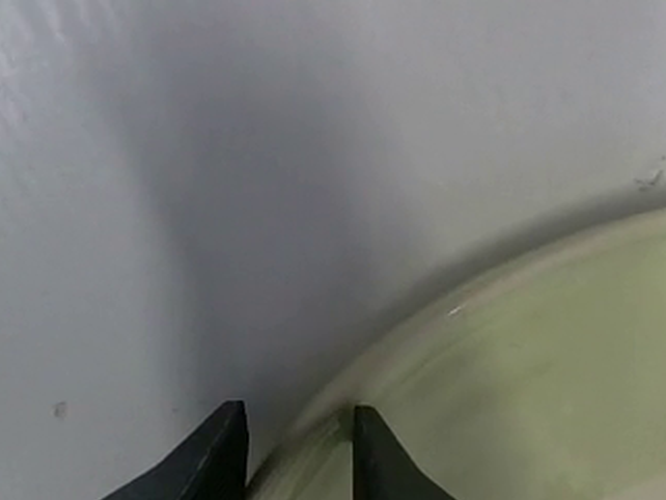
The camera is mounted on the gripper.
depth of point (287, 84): 13.4 cm
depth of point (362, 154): 14.1 cm
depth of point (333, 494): 15.7 cm
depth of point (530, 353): 15.5 cm
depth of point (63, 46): 12.6 cm
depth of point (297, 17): 13.1 cm
